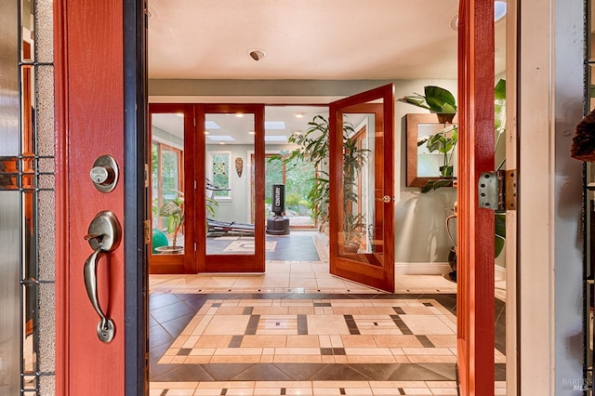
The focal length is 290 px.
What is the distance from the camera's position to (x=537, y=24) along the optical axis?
0.60 meters

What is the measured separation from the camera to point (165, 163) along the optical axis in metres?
3.91

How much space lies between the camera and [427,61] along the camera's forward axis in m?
3.21

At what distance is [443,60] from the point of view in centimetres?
319

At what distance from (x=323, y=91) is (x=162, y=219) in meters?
2.71

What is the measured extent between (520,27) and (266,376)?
1.90 metres

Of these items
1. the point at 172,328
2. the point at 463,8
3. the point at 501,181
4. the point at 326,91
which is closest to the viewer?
the point at 501,181

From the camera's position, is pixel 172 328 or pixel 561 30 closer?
pixel 561 30

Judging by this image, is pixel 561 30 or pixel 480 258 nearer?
pixel 561 30

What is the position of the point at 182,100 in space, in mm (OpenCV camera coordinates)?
(-1463, -1238, 3752)

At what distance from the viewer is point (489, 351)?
764 mm

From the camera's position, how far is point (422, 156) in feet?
12.2

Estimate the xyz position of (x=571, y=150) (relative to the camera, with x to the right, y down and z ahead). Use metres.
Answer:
(0.45, -0.08, 0.49)

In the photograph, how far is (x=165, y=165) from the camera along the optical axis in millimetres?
3910

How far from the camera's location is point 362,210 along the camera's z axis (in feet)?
11.6

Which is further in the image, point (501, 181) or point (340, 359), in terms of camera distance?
point (340, 359)

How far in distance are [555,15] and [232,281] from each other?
3.51m

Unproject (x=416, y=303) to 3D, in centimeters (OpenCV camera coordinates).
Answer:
(114, 100, 280)

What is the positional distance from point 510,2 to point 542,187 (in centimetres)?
45

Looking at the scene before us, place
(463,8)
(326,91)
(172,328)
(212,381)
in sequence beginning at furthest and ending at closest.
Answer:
(326,91) > (172,328) > (212,381) > (463,8)

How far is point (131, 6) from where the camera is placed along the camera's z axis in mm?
670

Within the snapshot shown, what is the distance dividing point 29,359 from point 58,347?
14 cm

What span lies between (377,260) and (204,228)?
7.26ft
